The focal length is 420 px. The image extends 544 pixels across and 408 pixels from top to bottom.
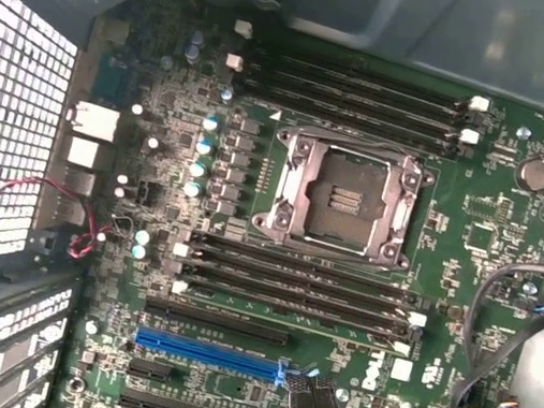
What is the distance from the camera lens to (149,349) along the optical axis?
0.882 feet

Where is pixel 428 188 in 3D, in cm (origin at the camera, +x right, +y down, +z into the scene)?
(10.2, -1.0, 27.0)

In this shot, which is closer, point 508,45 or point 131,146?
point 508,45

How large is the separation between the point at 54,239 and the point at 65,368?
0.289ft

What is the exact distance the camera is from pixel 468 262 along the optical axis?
269 mm

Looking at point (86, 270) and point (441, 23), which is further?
point (86, 270)

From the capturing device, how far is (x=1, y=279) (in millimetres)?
210

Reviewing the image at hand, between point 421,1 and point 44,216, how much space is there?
0.227 metres

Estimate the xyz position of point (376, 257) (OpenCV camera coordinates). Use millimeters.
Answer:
(66, 34, 264)

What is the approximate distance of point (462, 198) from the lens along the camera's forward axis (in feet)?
0.885

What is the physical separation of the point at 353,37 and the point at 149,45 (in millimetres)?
126

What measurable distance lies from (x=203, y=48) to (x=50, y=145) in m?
0.107

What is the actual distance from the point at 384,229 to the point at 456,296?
0.223 feet

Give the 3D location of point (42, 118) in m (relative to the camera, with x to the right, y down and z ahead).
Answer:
(-0.115, -0.043, 0.218)

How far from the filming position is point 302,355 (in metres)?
0.269

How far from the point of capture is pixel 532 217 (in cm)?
27.0

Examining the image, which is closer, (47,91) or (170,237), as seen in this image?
(47,91)

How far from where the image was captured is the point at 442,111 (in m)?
0.265

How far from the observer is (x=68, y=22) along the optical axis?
0.707 ft

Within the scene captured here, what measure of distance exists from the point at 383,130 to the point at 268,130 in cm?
7.2

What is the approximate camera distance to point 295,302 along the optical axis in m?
0.265
